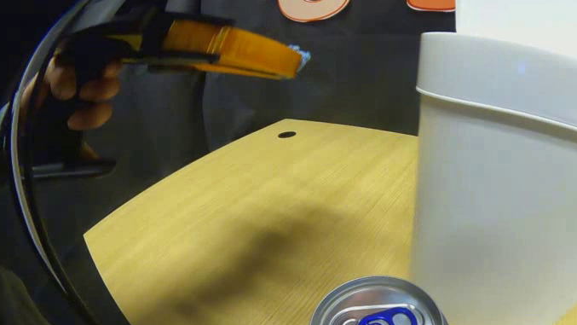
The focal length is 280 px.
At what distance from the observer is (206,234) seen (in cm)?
35.8

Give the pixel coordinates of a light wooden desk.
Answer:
(239, 228)

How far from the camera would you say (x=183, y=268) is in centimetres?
30.4

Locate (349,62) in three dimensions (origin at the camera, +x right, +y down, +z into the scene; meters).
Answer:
(0.114, -0.252, 0.554)

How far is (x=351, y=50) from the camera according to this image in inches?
21.01

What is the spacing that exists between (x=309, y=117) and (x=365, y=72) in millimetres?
175

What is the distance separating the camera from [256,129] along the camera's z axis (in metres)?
0.676

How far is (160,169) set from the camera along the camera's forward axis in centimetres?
75.7

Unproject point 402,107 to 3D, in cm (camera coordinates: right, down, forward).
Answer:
(22.9, -14.2, 53.3)

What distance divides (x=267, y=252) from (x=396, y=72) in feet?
1.458

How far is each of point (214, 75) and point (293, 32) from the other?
0.688 ft

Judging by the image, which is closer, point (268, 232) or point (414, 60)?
point (268, 232)

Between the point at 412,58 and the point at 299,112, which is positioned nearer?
the point at 412,58

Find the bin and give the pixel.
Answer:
[528, 194]

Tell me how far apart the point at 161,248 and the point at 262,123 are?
0.413 m

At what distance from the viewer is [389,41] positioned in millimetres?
466

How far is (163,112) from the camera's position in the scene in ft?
2.211

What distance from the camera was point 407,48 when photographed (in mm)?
447

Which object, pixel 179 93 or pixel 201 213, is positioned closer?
pixel 201 213
